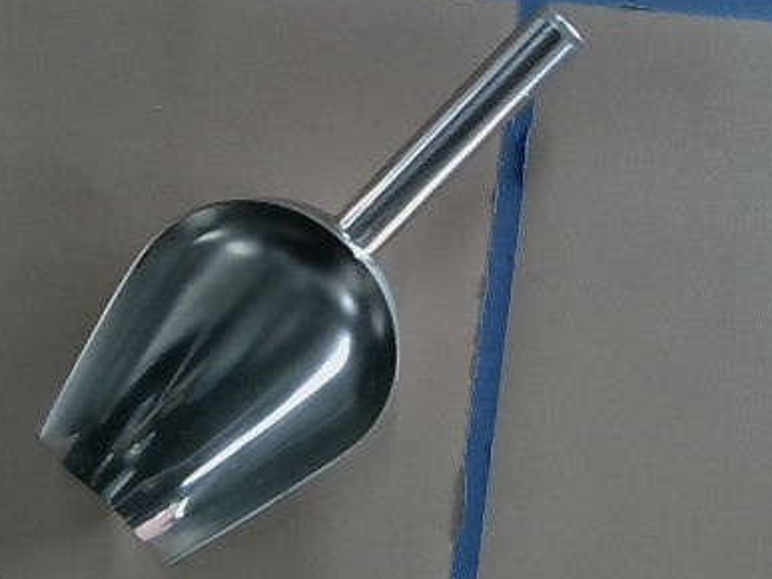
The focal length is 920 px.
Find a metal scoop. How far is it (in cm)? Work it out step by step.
Pixel: (232, 372)
Endpoints: (100, 496), (571, 24)
Apparent size = √((571 − 100)² + (496 − 24)²) = 667 px
Real size ≈ 23.6 cm
Depth = focal length × real size / apparent size = 920 × 23.6 / 667 = 32.6 cm
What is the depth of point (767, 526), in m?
0.341
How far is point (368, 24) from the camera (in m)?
0.338
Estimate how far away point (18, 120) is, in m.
0.351
